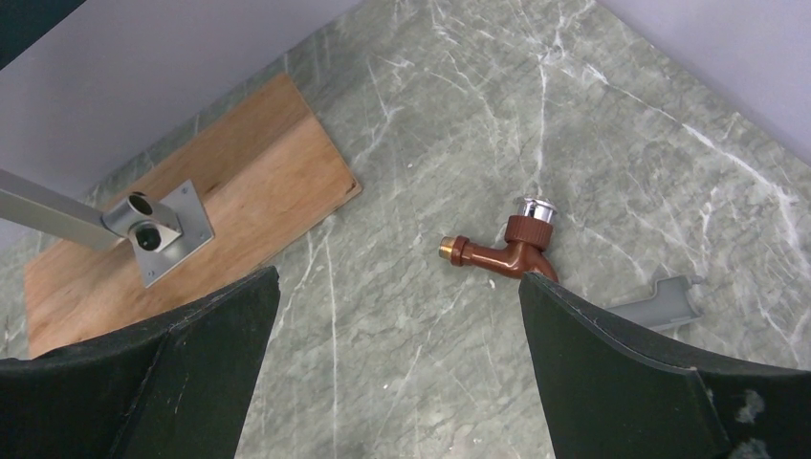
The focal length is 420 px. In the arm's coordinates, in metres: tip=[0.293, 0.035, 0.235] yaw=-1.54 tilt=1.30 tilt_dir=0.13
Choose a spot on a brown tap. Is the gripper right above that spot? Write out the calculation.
Brown tap: at (519, 258)
Where the gripper would land: (497, 352)
Offset right in the picture ≈ 0.027 m
Offset up in the picture ≈ 0.071 m
Picture right, in the arm's axes = (cos(yaw), sin(yaw)) = (cos(-1.54), sin(-1.54)) = (0.031, -1.000)
Picture up, in the arm's axes = (-sin(yaw), cos(yaw)) = (1.000, 0.031)
Move = offset right × picture right + offset up × picture up = 0.027 × (0.031, -1.000) + 0.071 × (1.000, 0.031) = (0.072, -0.025) m
Goal = tip + move = (0.293, 0.035) + (0.072, -0.025) = (0.365, 0.010) m
Length of the move = √(0.072² + (-0.025)²) = 0.076 m
Lined up (within 0.02 m)? 0.076 ≥ 0.02, so no
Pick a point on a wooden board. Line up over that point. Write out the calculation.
Wooden board: at (263, 164)
Where the gripper would land: (497, 352)
Offset right in the picture ≈ -0.252 m
Offset up in the picture ≈ 0.217 m
Picture right, in the arm's axes = (cos(yaw), sin(yaw)) = (cos(-1.54), sin(-1.54)) = (0.031, -1.000)
Picture up, in the arm's axes = (-sin(yaw), cos(yaw)) = (1.000, 0.031)
Move = offset right × picture right + offset up × picture up = -0.252 × (0.031, -1.000) + 0.217 × (1.000, 0.031) = (0.209, 0.259) m
Goal = tip + move = (0.293, 0.035) + (0.209, 0.259) = (0.502, 0.294) m
Length of the move = √(0.209² + 0.259²) = 0.333 m
Lined up to begin with (within 0.02 m)? 0.333 ≥ 0.02, so no
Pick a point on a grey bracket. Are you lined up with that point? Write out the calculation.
Grey bracket: at (660, 313)
Where the gripper would land: (497, 352)
Offset right in the picture ≈ 0.126 m
Offset up in the picture ≈ 0.024 m
Picture right, in the arm's axes = (cos(yaw), sin(yaw)) = (cos(-1.54), sin(-1.54)) = (0.031, -1.000)
Picture up, in the arm's axes = (-sin(yaw), cos(yaw)) = (1.000, 0.031)
Move = offset right × picture right + offset up × picture up = 0.126 × (0.031, -1.000) + 0.024 × (1.000, 0.031) = (0.028, -0.125) m
Goal = tip + move = (0.293, 0.035) + (0.028, -0.125) = (0.321, -0.090) m
Length of the move = √(0.028² + (-0.125)²) = 0.128 m
Lined up (within 0.02 m)? 0.128 ≥ 0.02, so no
